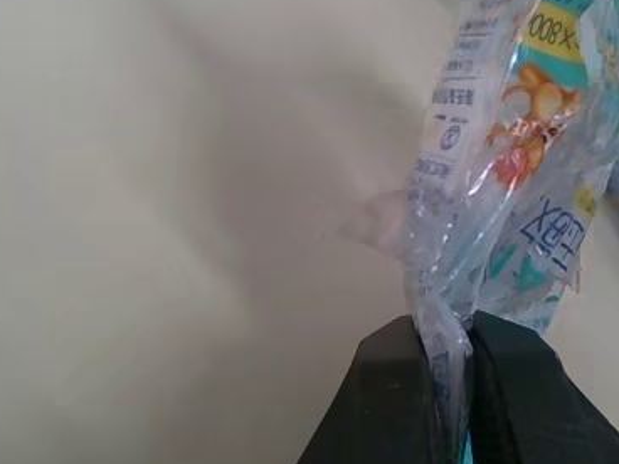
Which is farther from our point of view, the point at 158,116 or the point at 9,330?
the point at 158,116

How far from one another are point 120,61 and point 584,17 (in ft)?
0.242

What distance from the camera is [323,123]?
12.8 cm

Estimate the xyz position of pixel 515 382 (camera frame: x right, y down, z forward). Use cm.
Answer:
(2.3, 1.7, 7.1)

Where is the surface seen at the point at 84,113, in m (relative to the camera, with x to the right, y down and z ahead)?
(-0.032, -0.017, 0.100)

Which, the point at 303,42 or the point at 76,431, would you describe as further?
the point at 303,42

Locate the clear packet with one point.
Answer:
[515, 121]

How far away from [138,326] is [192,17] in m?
0.060

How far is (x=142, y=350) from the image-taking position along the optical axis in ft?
0.289

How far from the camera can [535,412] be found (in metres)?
0.067

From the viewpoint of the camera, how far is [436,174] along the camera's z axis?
9.8cm

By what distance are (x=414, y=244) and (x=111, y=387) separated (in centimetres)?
4.5

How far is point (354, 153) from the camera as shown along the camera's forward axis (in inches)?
5.13

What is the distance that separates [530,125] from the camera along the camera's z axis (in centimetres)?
9.8

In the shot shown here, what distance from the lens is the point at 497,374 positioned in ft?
0.240

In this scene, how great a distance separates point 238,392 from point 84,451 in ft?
0.069

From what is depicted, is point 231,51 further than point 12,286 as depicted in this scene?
Yes

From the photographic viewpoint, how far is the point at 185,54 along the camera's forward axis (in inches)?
4.58
